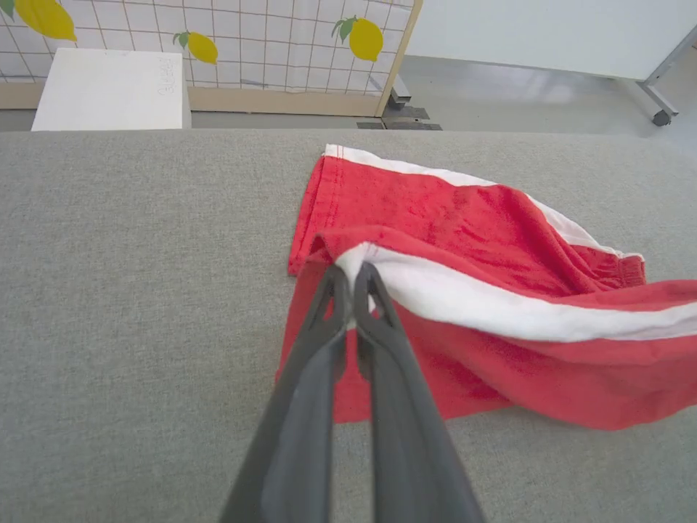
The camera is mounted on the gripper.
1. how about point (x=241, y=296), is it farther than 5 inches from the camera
Yes
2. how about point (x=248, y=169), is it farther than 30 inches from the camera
No
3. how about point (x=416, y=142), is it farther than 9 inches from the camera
Yes
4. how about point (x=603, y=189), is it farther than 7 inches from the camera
Yes
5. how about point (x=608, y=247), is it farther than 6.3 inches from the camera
Yes
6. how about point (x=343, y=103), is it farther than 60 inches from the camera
No
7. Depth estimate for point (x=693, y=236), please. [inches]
Maybe 15.6 inches.
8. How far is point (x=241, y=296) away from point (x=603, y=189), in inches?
My estimate is 16.1 inches.
